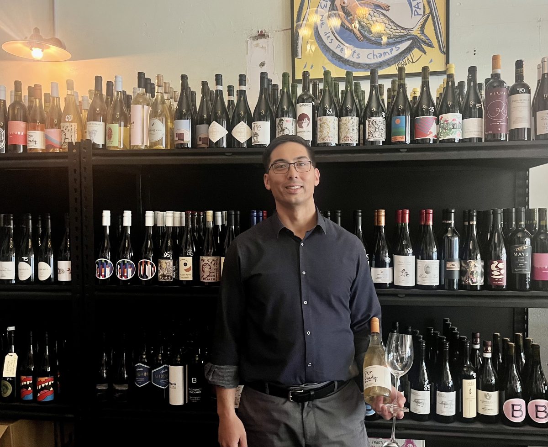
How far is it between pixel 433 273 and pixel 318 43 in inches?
50.9

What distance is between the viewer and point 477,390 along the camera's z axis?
168 cm

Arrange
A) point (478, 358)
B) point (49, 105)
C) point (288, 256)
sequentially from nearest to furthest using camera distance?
point (288, 256)
point (478, 358)
point (49, 105)

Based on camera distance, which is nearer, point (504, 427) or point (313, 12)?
point (504, 427)

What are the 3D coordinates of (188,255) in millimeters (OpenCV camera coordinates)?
(-392, 144, 1952)

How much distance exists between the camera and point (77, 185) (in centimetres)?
178

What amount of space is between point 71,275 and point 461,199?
1762 mm

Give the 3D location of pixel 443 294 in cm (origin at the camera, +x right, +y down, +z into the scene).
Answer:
(64, 27, 162)

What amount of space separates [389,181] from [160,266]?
3.67ft

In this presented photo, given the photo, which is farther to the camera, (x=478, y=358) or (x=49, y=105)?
(x=49, y=105)

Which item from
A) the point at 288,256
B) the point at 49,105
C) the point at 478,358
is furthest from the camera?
the point at 49,105

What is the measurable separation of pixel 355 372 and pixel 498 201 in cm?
108

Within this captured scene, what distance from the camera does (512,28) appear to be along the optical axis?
2.04m

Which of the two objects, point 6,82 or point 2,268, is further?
point 6,82

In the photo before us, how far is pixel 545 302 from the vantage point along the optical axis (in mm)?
1556

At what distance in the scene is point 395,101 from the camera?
1871 millimetres

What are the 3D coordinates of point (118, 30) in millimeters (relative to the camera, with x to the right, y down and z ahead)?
(-838, -1041, 2303)

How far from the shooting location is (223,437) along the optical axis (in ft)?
4.53

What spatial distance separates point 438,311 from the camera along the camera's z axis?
200cm

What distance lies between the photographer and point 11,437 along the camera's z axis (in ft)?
6.07

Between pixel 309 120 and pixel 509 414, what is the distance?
136cm

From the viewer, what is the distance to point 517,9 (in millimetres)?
2043

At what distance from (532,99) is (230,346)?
1.67 metres
